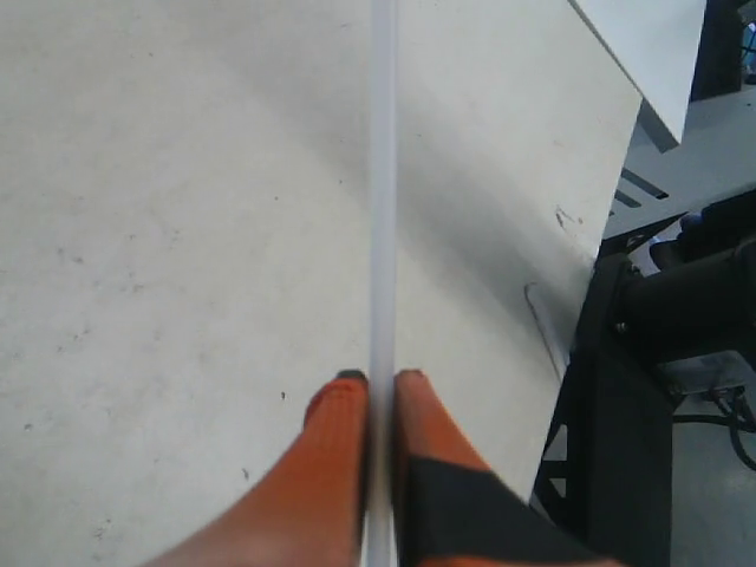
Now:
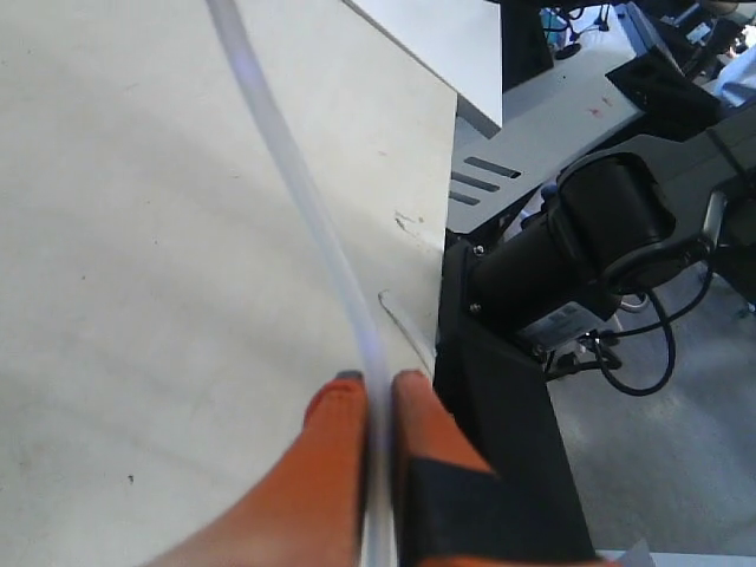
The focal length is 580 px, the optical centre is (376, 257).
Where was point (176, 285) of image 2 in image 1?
[349, 227]
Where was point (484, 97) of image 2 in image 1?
[670, 108]
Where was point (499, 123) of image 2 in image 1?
[678, 137]
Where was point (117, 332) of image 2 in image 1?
[294, 257]
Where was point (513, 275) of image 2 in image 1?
[674, 305]
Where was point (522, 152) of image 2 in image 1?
[679, 175]
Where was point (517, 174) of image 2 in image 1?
[664, 195]
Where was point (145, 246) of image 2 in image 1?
[330, 182]
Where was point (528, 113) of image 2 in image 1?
[699, 134]
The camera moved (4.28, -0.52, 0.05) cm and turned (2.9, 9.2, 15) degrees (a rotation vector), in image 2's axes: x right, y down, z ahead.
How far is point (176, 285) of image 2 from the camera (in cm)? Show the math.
Same point in image 1: (349, 227)
Lens distortion: small
With the camera's turn undone = (349, 227) rotated by (-2.9, -9.2, -15) degrees = (252, 276)
Disparity in x = 252 - 176 = 76 px
Pixels from centre = 252 - 376 = -124 px
Depth = (focal length * move right - pixels from centre * move ahead) / disparity = (580 * 4.28 - (-124) * 0.05) / 76 = (2482.4 - (-6.2)) / 76 = 2488.6 / 76 = 32.7 cm
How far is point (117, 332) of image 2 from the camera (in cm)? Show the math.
Same point in image 1: (294, 257)
Lens distortion: small
With the camera's turn undone = (294, 257) rotated by (-2.9, -9.2, -15) degrees = (204, 321)
Disparity in x = 204 - 117 = 87 px
Pixels from centre = 204 - 376 = -172 px
Depth = (focal length * move right - pixels from centre * move ahead) / disparity = (580 * 4.28 - (-172) * 0.05) / 87 = (2482.4 - (-8.6)) / 87 = 2491 / 87 = 28.6 cm
